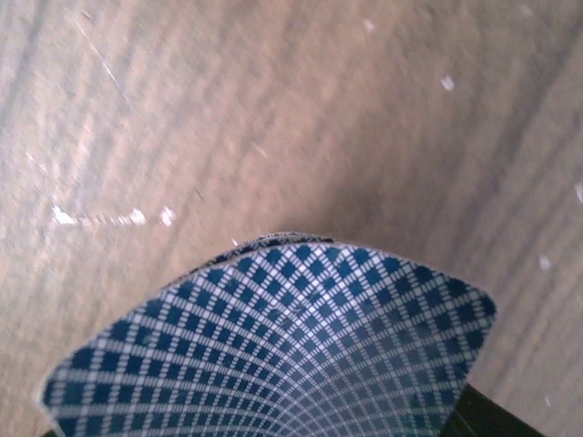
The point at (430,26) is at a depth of 10.2 cm.
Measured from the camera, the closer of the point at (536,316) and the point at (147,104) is the point at (147,104).
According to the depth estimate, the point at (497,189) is 11.6 cm from the camera.
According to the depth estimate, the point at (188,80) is 9.7 cm from the camera.
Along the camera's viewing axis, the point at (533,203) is 11.9 cm out.
